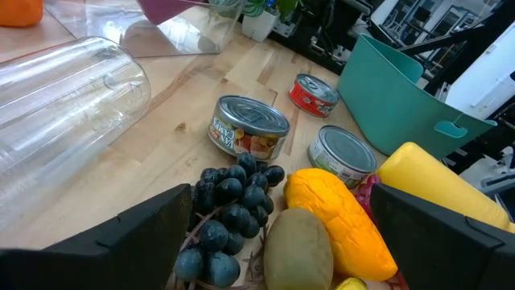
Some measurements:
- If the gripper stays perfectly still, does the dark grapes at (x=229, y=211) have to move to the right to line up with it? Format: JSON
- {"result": true}
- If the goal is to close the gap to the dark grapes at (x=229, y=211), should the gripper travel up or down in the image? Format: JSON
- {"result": "down"}
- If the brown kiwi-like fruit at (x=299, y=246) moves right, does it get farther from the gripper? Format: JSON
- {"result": true}
